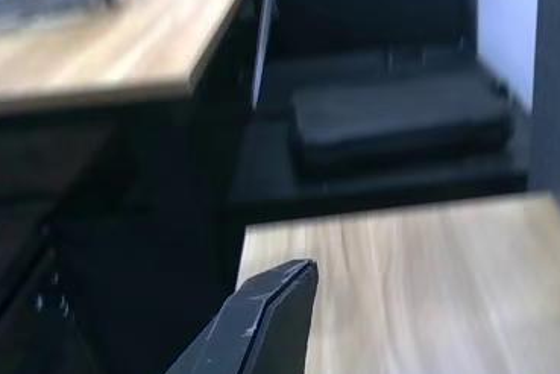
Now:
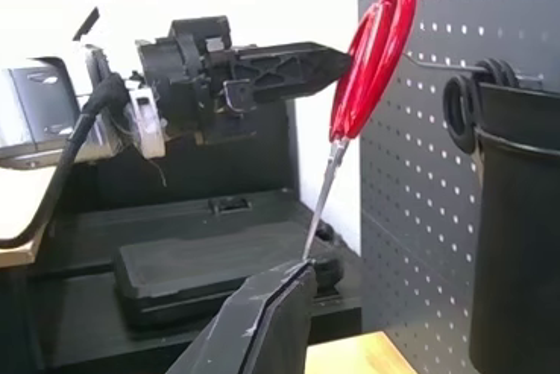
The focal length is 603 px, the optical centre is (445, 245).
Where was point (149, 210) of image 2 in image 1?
[327, 60]
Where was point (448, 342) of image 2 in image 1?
out of view
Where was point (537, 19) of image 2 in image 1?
out of view
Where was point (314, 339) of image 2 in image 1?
[479, 201]
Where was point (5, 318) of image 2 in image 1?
[170, 152]
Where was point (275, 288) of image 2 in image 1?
on the gripper
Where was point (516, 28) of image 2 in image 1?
out of view
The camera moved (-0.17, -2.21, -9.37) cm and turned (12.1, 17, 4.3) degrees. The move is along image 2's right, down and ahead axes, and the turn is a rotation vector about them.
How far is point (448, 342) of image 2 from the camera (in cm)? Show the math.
In image 1: out of view, so can't triangulate
Depth ≈ 52.2 cm
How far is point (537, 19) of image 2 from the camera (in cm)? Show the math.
In image 1: out of view, so can't triangulate
Depth ≈ 36.0 cm
